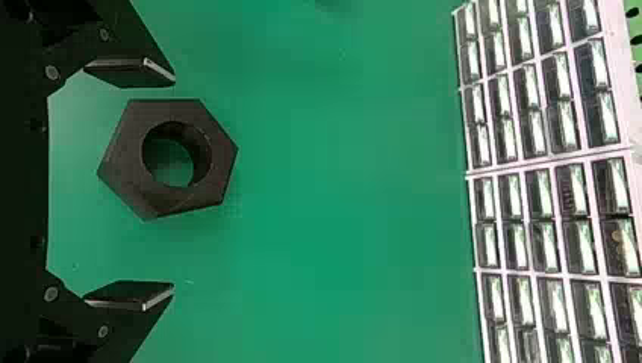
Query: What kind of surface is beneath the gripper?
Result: A smooth green surface
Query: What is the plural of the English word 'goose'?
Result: Geese
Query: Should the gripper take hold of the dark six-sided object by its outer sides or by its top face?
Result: Sides
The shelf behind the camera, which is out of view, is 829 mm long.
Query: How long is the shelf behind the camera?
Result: 829 mm
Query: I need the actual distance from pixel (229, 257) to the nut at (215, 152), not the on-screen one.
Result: 0.107 m
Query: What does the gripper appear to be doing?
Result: Lining up to grasp an object
